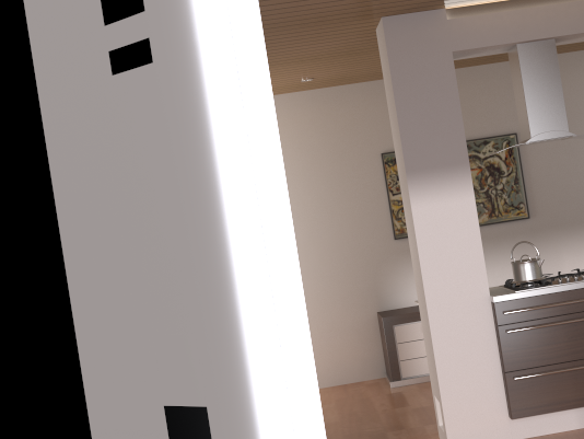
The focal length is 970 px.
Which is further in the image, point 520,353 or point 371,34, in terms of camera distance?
point 371,34

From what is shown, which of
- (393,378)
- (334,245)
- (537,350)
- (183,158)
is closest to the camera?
(183,158)

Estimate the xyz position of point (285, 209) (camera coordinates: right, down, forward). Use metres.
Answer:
(-0.01, -0.03, 2.49)

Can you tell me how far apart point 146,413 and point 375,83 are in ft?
22.0

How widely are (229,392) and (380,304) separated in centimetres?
647

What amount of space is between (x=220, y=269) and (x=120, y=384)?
0.38 metres

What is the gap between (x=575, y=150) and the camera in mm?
8859

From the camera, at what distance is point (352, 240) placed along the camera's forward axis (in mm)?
8856

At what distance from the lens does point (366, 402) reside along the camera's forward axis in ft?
25.8

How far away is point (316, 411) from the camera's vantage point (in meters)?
2.49

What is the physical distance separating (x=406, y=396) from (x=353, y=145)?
2383 millimetres

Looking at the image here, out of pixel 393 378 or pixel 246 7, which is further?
pixel 393 378

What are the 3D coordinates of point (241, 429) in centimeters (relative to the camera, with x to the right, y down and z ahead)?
(-13, 53, 246)

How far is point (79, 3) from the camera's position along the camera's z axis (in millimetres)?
2461

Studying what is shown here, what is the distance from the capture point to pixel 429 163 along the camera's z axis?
5.91m

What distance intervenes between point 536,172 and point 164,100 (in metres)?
6.89

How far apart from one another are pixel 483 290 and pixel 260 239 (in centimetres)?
369

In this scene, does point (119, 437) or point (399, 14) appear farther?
point (399, 14)

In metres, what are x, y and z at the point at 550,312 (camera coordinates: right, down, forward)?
(1.58, 0.57, 5.84)

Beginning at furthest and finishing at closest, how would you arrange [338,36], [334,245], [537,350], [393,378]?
[334,245] > [393,378] > [338,36] > [537,350]

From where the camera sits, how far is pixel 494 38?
5.91 m

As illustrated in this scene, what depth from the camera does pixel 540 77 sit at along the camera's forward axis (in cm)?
599

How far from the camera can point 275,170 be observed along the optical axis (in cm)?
249
